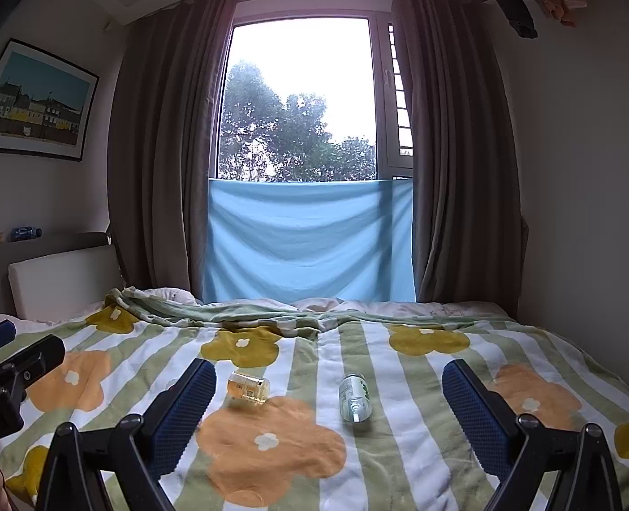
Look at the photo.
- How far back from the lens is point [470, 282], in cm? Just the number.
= 118.7
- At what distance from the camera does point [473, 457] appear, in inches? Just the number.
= 12.6
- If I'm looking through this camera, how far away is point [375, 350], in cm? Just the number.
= 70.1
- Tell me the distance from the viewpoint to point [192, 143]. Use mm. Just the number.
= 1147
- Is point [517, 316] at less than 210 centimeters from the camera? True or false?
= True
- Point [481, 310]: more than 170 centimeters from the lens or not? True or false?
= False
